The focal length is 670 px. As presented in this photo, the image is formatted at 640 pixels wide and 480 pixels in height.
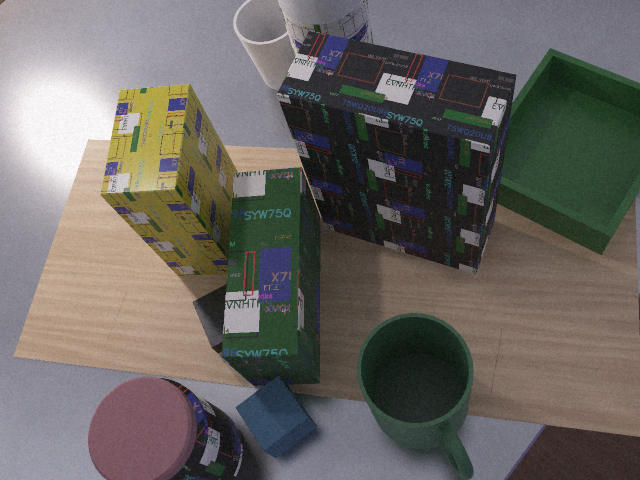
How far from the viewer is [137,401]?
1.551ft

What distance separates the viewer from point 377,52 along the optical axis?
45.7 centimetres

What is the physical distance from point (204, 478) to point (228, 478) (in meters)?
0.050

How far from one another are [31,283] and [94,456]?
277mm

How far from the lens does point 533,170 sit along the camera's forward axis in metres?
0.633

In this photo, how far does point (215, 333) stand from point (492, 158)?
0.294 meters

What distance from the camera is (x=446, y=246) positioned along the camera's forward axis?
22.51 inches

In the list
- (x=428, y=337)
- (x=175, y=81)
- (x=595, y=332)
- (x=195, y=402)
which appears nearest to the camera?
(x=195, y=402)

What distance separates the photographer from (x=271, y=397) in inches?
21.34

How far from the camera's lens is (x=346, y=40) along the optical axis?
46.5 cm

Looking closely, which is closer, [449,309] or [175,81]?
[449,309]

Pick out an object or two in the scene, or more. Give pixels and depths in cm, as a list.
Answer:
- tray (573,150): 63.4 cm

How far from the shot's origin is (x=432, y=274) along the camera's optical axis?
609 millimetres

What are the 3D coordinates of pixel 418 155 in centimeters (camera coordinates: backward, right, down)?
(-45.5, 6.7, -5.7)

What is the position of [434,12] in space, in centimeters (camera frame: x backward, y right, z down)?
(-73.8, 12.6, -25.0)

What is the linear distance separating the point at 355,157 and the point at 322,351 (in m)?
0.191

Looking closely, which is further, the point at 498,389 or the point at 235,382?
the point at 235,382

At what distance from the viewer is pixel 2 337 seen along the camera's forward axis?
25.88 inches
